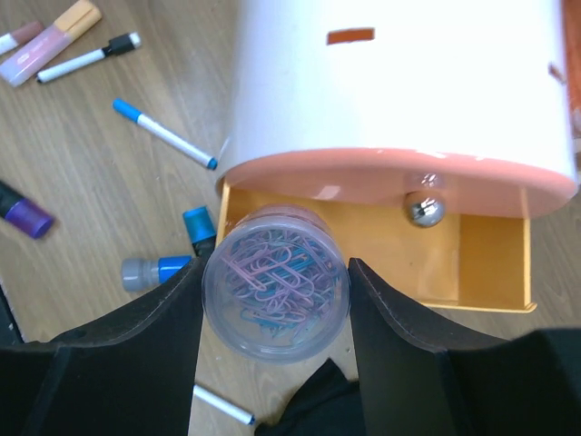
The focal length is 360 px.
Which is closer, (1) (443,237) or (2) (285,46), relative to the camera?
(2) (285,46)

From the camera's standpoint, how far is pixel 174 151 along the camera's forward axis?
0.382 meters

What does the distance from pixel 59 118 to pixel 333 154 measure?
34.0cm

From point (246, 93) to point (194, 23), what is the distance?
27.3 centimetres

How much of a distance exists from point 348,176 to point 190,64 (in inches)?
11.97

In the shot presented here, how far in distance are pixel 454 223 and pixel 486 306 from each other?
8.3 centimetres

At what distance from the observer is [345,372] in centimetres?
38.7

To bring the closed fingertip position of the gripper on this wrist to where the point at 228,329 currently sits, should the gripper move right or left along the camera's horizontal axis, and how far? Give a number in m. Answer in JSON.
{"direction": "left", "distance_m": 0.019}

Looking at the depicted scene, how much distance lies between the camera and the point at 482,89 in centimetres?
16.1

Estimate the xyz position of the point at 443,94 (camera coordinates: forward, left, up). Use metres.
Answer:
(0.158, -0.067, 0.056)

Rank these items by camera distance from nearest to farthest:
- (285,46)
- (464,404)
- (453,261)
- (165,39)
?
(464,404) < (285,46) < (453,261) < (165,39)

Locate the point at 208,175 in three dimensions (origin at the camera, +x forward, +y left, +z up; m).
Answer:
(0.386, 0.092, 0.048)

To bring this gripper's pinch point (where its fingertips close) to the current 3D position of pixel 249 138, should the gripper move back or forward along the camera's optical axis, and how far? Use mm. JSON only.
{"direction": "forward", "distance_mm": 33}

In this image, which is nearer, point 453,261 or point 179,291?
point 179,291

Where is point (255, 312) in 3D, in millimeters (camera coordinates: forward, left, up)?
(141, 15, -37)

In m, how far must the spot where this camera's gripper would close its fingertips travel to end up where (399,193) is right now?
0.086

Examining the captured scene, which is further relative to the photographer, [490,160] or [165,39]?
[165,39]

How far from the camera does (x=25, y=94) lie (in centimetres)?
36.2

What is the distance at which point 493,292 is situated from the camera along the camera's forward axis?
0.276m

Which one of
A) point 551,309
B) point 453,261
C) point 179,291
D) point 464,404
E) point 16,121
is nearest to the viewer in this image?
point 464,404

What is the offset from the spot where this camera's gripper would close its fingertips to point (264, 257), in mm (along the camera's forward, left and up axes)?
(-7, 5, 5)

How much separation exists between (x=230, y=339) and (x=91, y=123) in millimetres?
334

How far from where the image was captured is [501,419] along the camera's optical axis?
0.141 ft

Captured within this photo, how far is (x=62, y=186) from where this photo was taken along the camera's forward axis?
14.09 inches

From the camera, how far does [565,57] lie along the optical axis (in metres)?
0.191

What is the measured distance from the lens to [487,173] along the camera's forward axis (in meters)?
0.162

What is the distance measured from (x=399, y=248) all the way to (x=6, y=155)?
1.297 ft
